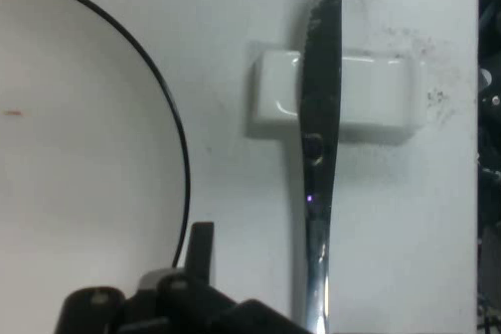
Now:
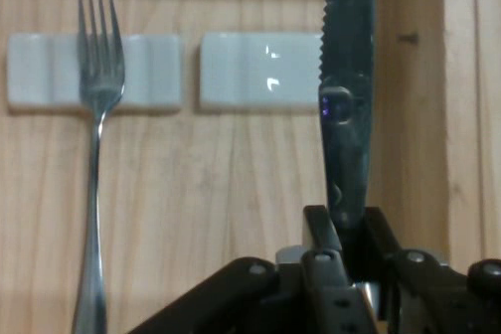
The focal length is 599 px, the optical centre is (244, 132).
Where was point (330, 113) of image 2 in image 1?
moved
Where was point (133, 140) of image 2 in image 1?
out of view
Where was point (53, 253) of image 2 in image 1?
out of view
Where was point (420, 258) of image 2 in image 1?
on the gripper
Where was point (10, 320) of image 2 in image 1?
out of view
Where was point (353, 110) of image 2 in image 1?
moved
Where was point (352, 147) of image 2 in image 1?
moved
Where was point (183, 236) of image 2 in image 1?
out of view
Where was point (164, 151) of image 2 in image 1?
out of view
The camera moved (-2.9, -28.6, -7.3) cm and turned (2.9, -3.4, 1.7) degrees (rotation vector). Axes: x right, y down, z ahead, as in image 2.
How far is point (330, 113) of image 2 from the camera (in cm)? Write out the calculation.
In image 1: it moved, so can't triangulate
Estimated depth ≈ 17.7 cm
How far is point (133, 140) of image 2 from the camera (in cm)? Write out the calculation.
In image 1: out of view, so can't triangulate
Estimated depth ≈ 36.8 cm
